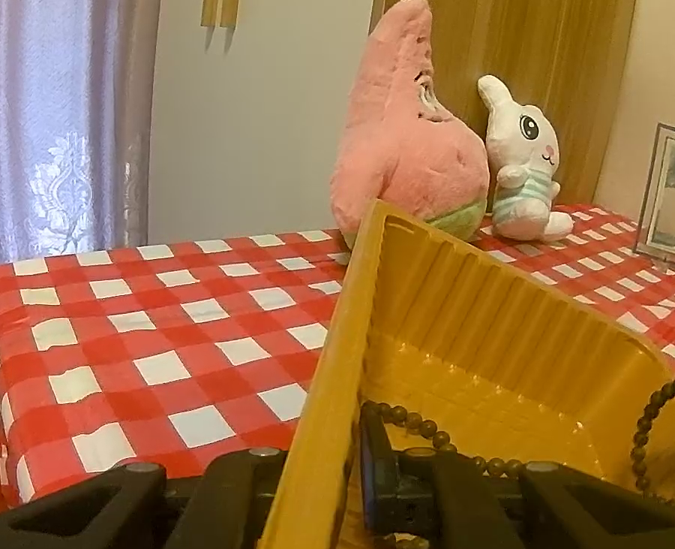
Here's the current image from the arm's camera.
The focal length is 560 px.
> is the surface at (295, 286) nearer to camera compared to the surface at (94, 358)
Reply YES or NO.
NO
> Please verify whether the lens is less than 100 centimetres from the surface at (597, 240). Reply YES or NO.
YES
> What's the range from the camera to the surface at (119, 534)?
~6.8 centimetres
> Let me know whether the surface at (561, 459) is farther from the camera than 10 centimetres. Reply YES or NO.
YES
